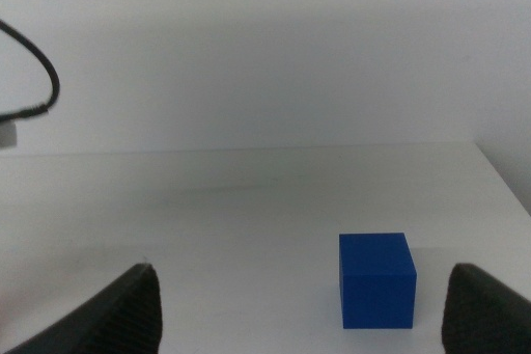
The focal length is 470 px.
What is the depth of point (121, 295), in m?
0.096
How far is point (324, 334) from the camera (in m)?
0.350
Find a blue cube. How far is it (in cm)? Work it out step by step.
Location: (378, 271)
Edges: (377, 234), (378, 327)
Apparent size = √((378 - 377)² + (327 - 234)²) = 93 px
Real size ≈ 6.7 cm
Depth = focal length × real size / apparent size = 470 × 6.7 / 93 = 33.9 cm
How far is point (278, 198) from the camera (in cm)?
52.6
